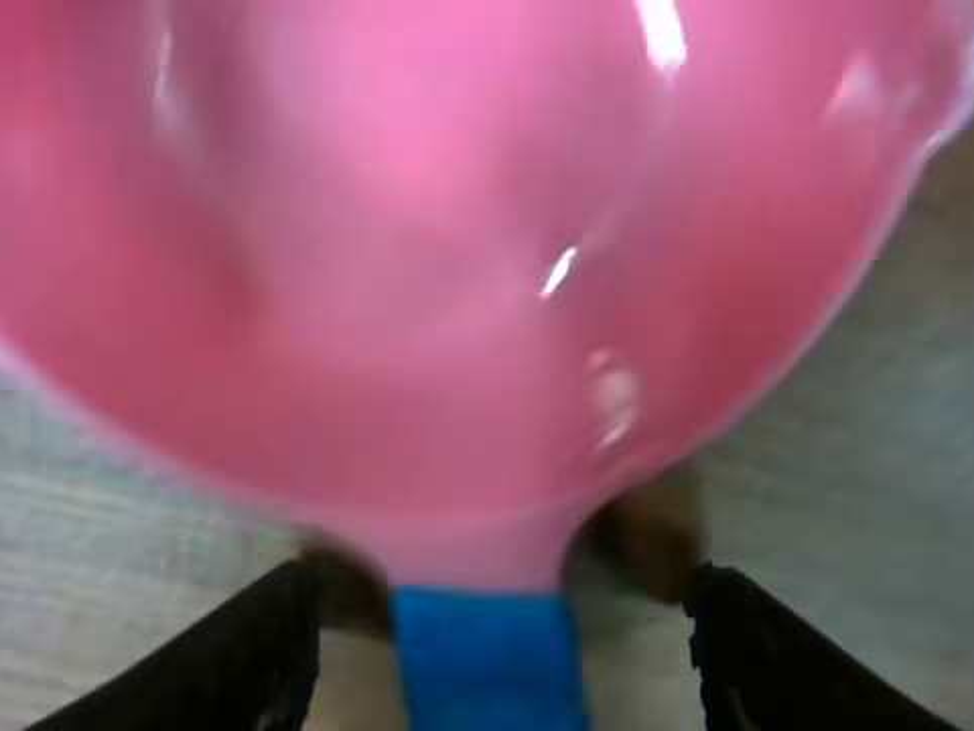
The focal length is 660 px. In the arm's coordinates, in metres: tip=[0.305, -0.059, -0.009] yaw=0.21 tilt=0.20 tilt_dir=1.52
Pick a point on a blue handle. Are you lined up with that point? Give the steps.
Blue handle: pixel (488, 648)
Going straight down, the gripper lands at: (511, 600)
Error right in the picture: about -0.003 m
Error up in the picture: about -0.001 m
Picture right, in the arm's axes = (cos(yaw), sin(yaw)) = (cos(0.21), sin(0.21)) = (0.978, 0.208)
Picture up, in the arm's axes = (-sin(yaw), cos(yaw)) = (-0.208, 0.978)
Move = error right * picture right + error up * picture up = -0.003 * (0.978, 0.208) + (-0.001) * (-0.208, 0.978) = (-0.003, -0.002) m
New position = tip + move = (0.305, -0.059) + (-0.003, -0.002) = (0.302, -0.061) m
Length of the move = sqrt((-0.003)^2 + (-0.002)^2) = 0.004 m
Lined up (within 0.02 m)? 0.004 < 0.02, so yes
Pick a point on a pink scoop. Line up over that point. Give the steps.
Pink scoop: pixel (416, 252)
Going straight down, the gripper lands at: (511, 600)
Error right in the picture: about -0.013 m
Error up in the picture: about 0.050 m
Picture right, in the arm's axes = (cos(yaw), sin(yaw)) = (cos(0.21), sin(0.21)) = (0.978, 0.208)
Picture up, in the arm's axes = (-sin(yaw), cos(yaw)) = (-0.208, 0.978)
Move = error right * picture right + error up * picture up = -0.013 * (0.978, 0.208) + 0.050 * (-0.208, 0.978) = (-0.023, 0.046) m
New position = tip + move = (0.305, -0.059) + (-0.023, 0.046) = (0.282, -0.013) m
Length of the move = sqrt((-0.023)^2 + 0.046^2) = 0.051 m
Lined up already (within 0.02 m)? 0.051 >= 0.02, so no
